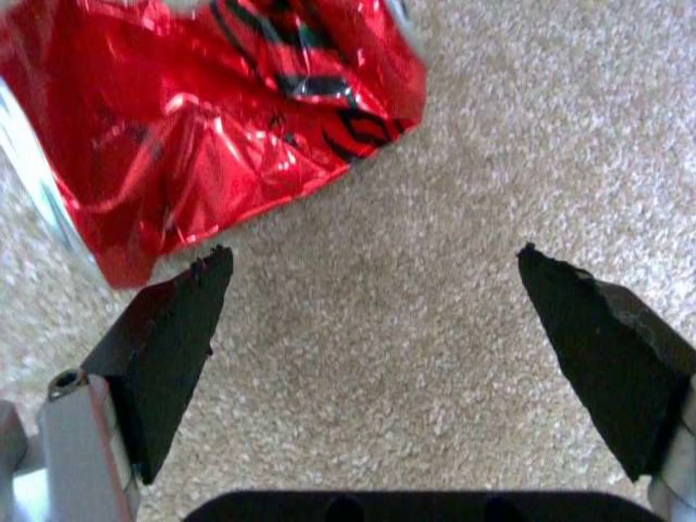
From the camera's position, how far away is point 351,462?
0.141m

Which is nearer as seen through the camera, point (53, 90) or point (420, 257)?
point (53, 90)

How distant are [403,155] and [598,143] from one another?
0.093 m

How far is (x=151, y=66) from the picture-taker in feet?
0.349

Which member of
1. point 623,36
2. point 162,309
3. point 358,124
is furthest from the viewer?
point 623,36

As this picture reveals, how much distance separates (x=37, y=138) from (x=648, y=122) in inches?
9.12

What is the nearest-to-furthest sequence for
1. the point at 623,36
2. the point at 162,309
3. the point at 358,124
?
the point at 162,309
the point at 358,124
the point at 623,36

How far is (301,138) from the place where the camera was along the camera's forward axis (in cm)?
12.2

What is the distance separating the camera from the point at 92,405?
0.065 m

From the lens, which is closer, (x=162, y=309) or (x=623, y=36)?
(x=162, y=309)

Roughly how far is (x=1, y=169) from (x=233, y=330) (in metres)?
0.092

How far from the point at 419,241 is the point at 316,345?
53mm

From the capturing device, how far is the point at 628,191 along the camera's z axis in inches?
6.42

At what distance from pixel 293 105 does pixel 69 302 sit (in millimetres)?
99

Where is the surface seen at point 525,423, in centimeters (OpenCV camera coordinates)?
(7.7, 5.3, 15.3)

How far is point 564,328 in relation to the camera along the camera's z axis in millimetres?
99

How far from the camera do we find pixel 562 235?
6.22 inches

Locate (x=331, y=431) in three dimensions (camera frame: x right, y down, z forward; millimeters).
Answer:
(-7, 51, 141)

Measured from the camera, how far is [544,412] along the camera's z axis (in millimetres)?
154

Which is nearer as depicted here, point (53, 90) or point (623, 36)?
point (53, 90)

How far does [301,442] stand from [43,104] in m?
0.113

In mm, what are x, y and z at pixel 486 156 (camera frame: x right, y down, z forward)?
(60, -34, 154)

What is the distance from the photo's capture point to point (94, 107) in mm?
96
